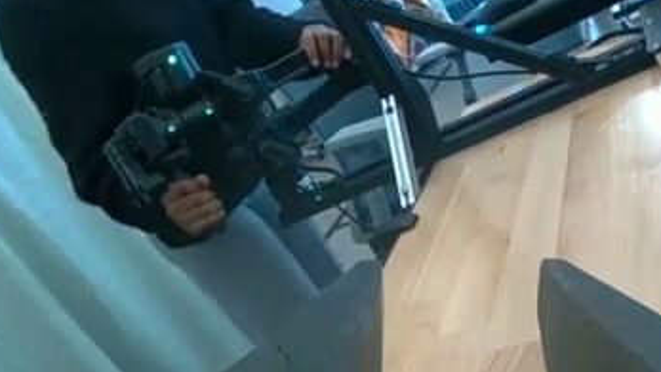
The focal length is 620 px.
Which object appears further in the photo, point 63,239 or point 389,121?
point 63,239

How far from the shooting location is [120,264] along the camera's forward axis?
7.645ft

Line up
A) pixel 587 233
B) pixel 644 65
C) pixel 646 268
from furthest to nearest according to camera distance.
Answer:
1. pixel 644 65
2. pixel 587 233
3. pixel 646 268

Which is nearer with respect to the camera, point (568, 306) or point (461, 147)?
point (568, 306)

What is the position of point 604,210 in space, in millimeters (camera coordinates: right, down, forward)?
(218, 20, 470)

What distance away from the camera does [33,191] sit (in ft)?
7.235

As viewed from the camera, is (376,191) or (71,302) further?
(71,302)

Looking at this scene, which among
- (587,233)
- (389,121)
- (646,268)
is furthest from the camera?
(389,121)

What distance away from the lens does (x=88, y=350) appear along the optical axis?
212.6cm

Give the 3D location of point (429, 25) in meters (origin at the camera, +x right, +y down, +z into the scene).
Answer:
(0.121, -0.194, 0.741)

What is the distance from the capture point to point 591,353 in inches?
3.10

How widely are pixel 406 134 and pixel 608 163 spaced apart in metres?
0.304

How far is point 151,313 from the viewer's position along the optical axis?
2.344m

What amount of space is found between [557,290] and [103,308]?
2301mm

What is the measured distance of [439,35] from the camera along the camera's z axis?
29.19 inches

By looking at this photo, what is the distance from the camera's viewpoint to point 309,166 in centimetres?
96.6

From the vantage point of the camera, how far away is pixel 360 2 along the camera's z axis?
758 mm

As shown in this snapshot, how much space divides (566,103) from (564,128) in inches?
2.89

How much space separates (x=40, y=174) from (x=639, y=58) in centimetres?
206.6

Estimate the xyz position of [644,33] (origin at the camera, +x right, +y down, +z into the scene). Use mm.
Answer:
(367, -178, 680)

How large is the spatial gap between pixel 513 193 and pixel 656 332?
0.542 m

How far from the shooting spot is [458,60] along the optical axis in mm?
805

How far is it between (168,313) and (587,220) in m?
2.129
